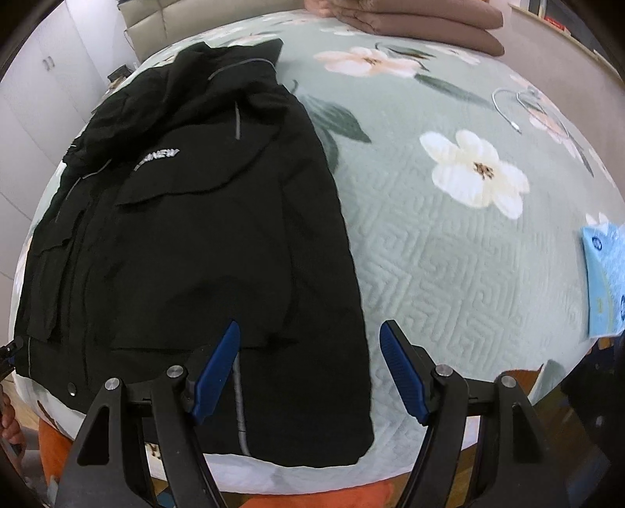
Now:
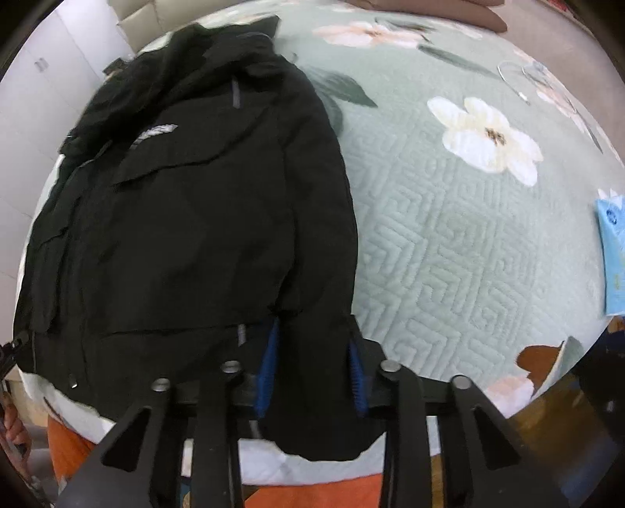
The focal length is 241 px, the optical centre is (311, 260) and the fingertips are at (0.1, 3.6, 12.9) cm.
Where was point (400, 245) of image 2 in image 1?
[385, 280]
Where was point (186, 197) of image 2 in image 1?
[190, 226]
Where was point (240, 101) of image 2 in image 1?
[241, 132]
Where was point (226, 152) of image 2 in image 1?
[227, 184]
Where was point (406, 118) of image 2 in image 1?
[399, 154]
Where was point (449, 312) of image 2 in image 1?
[428, 340]
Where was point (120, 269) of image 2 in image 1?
[126, 288]
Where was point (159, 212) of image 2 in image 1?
[163, 238]
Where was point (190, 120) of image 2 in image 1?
[193, 147]
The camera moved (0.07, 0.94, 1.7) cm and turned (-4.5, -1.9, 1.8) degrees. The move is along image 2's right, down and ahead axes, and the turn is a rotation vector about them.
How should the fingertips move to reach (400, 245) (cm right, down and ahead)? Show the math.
Same point in image 1: (385, 280)
Lens distortion: small
Without the rotation = (385, 280) rotated by (4.5, 1.9, -1.8) degrees = (394, 259)
Disparity in y = 259 − 245 = 14 px
Pixels from centre = 259 − 260 = -1 px
Depth = (focal length × move down − pixels from centre × move ahead) / disparity = (241 × 0.94 − (-1) × 1.7) / 14 = (226.54 − (-1.7)) / 14 = 228.24 / 14 = 16.3 cm
Right of the camera ≈ 6.4 cm
Down from the camera ≈ -1.0 cm
From the fingertips = (right, down, depth) − fingertips = (6.4, -1.0, 16.3) − (0.1, 3.6, 12.9) = (6.3, -4.6, 3.4) cm
Between the fingers? no
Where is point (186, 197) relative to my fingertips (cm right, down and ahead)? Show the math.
Same point in image 1: (190, 226)
Lens distortion: too large to triangulate
Estimated depth ≈ 16.4 cm
Right of the camera ≈ -9.7 cm
Down from the camera ≈ -4.9 cm
From the fingertips = (right, down, depth) − fingertips = (-9.7, -4.9, 16.4) − (0.1, 3.6, 12.9) = (-9.8, -8.5, 3.5) cm
Between the fingers? no
